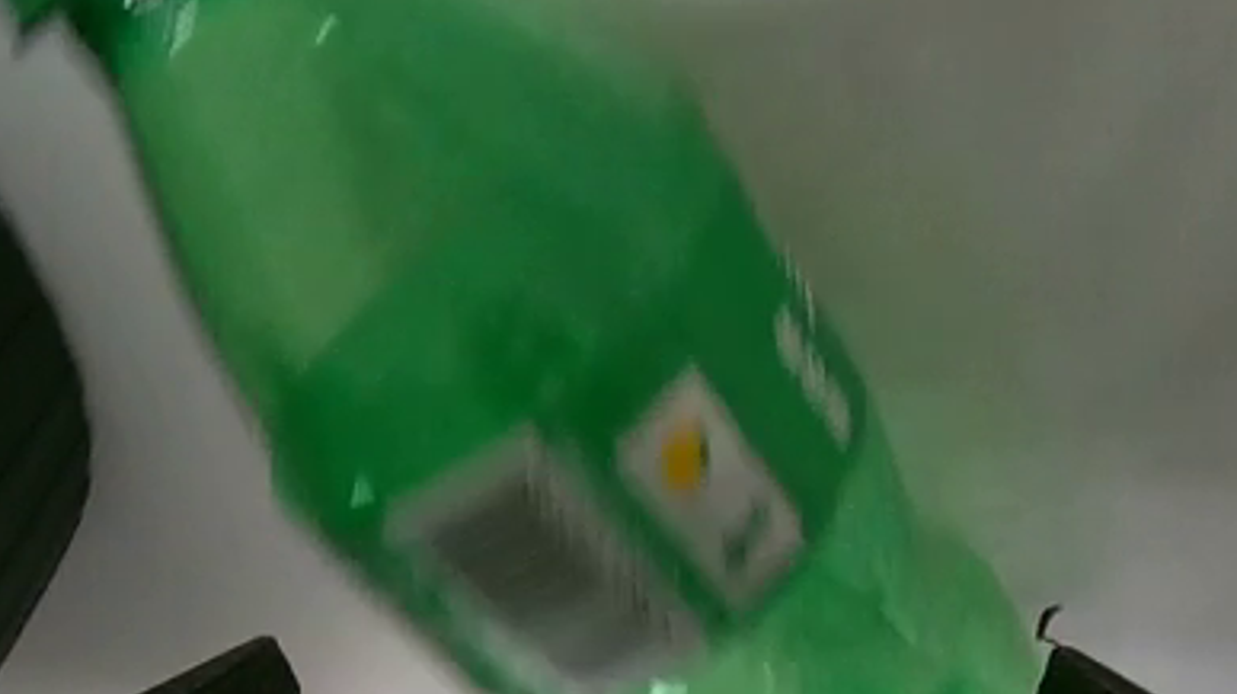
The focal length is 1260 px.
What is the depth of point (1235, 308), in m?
0.152
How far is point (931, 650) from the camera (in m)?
0.150
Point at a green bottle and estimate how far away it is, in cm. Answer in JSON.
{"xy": [532, 362], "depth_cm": 11.2}
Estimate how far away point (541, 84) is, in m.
0.118
